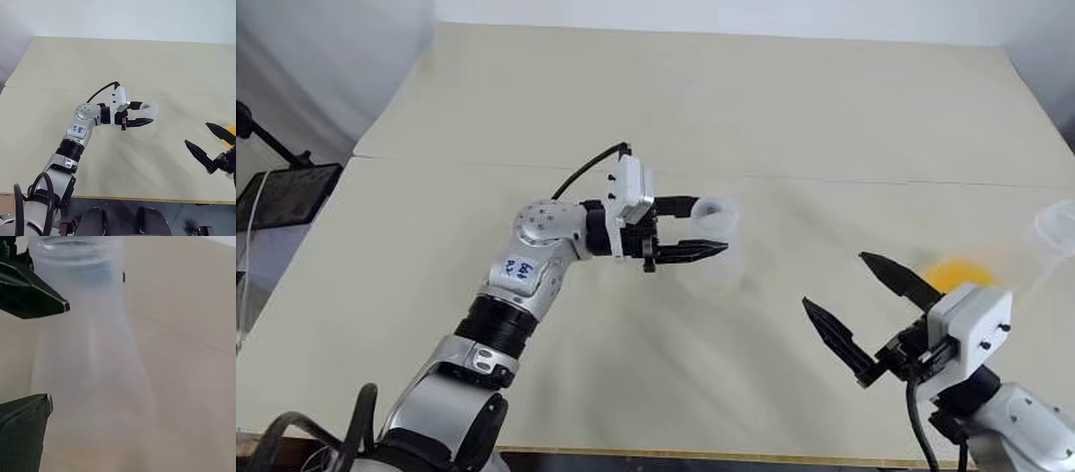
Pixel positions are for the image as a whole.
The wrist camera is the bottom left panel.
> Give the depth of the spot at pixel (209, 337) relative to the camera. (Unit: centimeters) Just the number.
39.1
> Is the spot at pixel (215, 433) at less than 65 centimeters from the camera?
Yes
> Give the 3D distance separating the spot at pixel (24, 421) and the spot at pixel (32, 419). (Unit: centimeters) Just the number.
0.5
